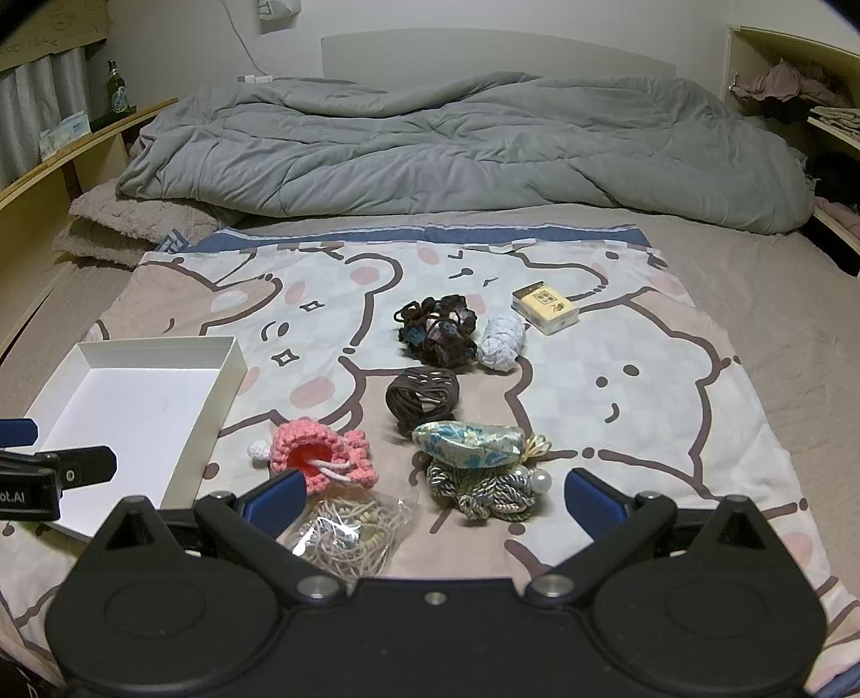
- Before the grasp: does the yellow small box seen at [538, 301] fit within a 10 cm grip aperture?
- Yes.
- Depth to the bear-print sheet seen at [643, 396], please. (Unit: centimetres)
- It's 38.8 cm away.
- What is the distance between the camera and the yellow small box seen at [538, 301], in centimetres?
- Roughly 47.8 cm.
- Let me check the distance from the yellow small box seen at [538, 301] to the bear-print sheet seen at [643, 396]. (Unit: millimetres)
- Close to 173 mm.
